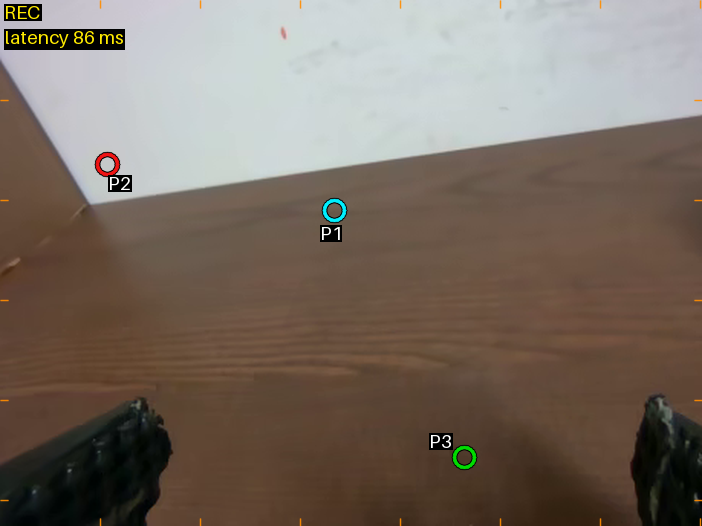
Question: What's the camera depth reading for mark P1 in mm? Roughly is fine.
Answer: It's about 526 millimeters away.

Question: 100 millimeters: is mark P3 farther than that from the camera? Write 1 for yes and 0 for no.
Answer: 1

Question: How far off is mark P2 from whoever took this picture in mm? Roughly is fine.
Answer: It's about 672 millimeters away.

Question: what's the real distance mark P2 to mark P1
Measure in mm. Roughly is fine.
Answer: Roughly 335 millimeters in a straight line.

